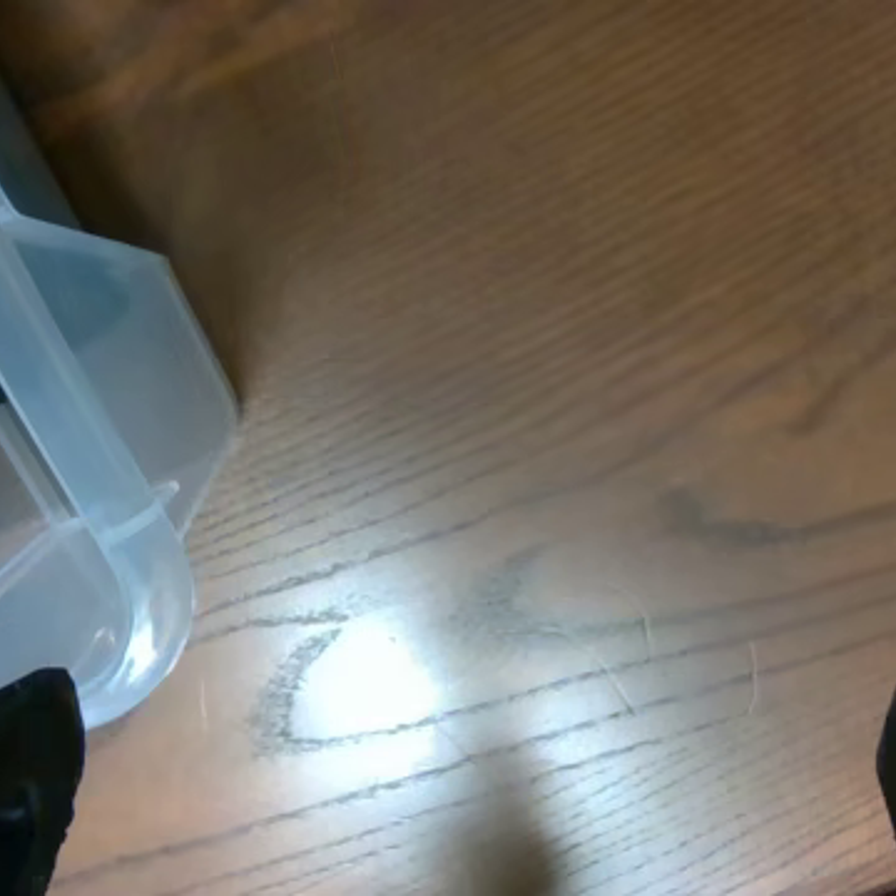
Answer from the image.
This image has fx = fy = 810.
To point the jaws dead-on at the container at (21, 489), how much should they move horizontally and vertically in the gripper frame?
left 15.7 centimetres, down 5.6 centimetres
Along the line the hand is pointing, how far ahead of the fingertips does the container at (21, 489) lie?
16.9 centimetres
